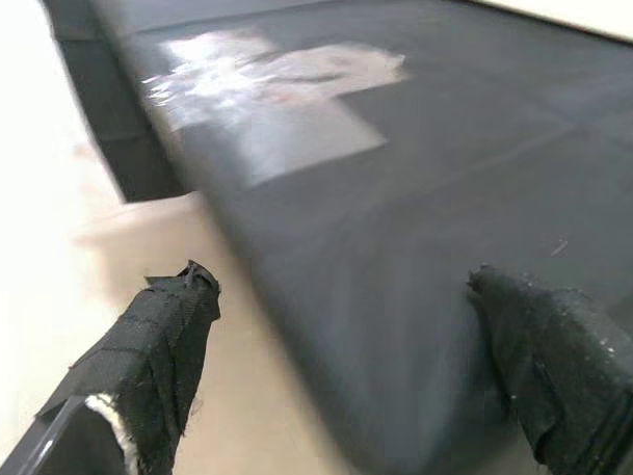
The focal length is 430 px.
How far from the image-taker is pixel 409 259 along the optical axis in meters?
0.125

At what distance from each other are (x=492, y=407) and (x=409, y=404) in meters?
0.019

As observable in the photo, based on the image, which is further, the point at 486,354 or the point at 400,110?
the point at 400,110

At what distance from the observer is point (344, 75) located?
0.237 m

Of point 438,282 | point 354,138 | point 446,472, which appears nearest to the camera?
point 446,472

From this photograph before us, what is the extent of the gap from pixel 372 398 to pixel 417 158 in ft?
0.341

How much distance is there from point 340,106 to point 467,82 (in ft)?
0.250

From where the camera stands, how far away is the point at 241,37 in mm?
292

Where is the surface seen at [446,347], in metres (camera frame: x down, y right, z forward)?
(0.027, 0.031, 0.101)

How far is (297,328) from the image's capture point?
10.8 centimetres

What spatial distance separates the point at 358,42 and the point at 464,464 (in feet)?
0.874

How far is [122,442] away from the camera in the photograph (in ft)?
0.201

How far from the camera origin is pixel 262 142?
18.2cm

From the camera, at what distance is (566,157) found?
0.169 meters

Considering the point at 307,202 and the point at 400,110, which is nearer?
the point at 307,202

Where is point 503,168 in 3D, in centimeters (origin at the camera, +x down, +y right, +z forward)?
(-2.6, 7.2, 16.0)

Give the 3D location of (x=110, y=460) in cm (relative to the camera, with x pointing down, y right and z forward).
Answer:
(3.2, -3.0, 6.0)

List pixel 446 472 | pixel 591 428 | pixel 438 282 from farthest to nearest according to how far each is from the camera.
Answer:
1. pixel 438 282
2. pixel 446 472
3. pixel 591 428

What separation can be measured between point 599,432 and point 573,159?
0.448 feet

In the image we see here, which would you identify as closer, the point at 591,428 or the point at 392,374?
the point at 591,428

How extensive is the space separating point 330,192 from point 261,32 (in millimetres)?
203

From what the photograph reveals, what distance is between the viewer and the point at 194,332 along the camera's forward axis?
8.8 centimetres

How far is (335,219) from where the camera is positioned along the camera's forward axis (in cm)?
14.0
